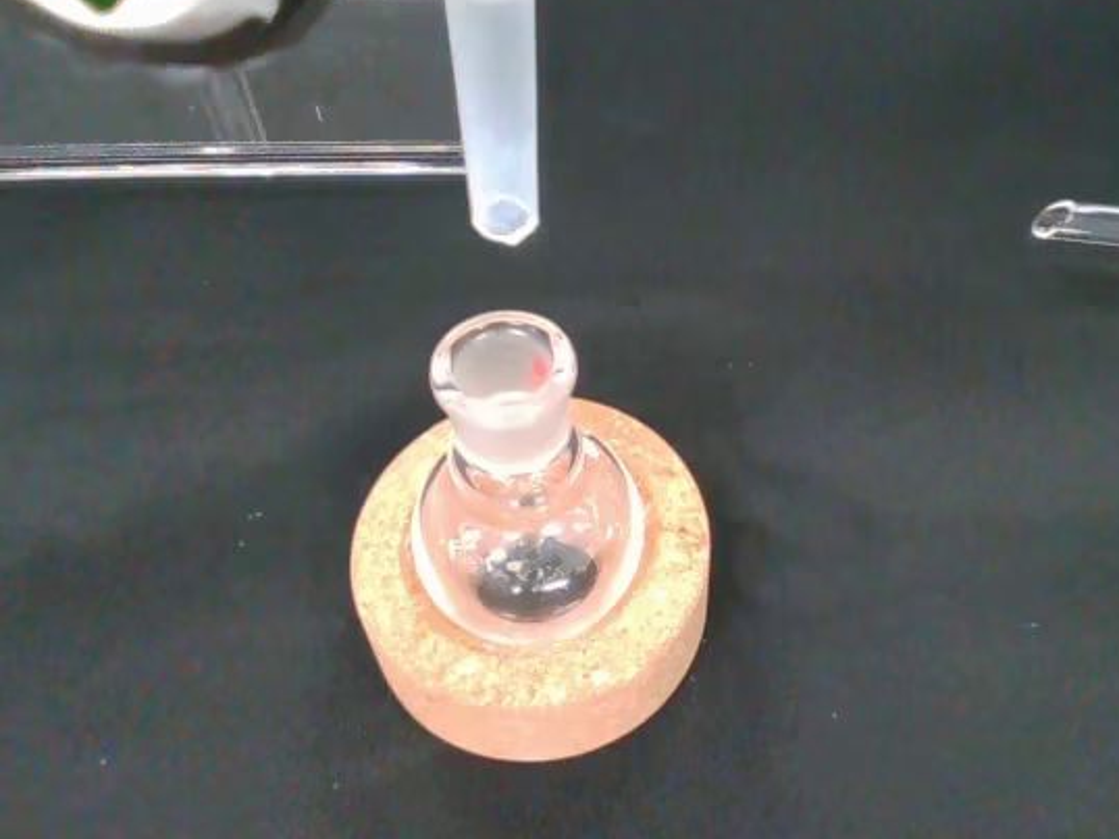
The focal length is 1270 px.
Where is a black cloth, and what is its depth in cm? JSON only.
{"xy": [1013, 475], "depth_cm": 32.5}
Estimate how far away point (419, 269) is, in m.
0.367
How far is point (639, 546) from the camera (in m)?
0.274
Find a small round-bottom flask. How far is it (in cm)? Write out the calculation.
Pixel: (529, 515)
Opposite edges: (436, 470), (637, 490)
Apparent span = sqrt((637 - 436)^2 + (490 - 470)^2) = 202 px
True span ≈ 4.3 cm
Distance = focal length * true span / apparent span = 1270 * 4.3 / 202 = 27.0 cm
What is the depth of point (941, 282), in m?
0.366
